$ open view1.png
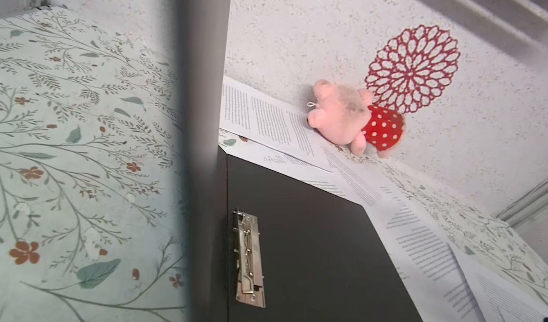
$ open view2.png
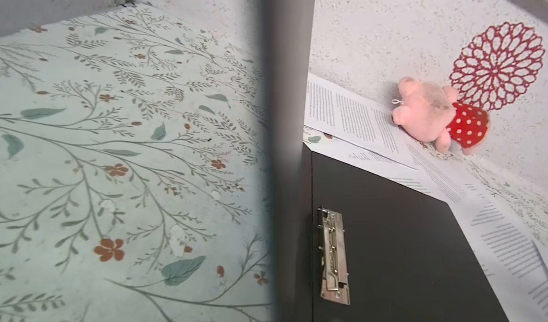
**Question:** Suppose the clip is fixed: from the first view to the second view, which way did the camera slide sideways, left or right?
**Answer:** left

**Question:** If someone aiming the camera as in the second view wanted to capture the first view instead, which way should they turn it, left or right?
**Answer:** right

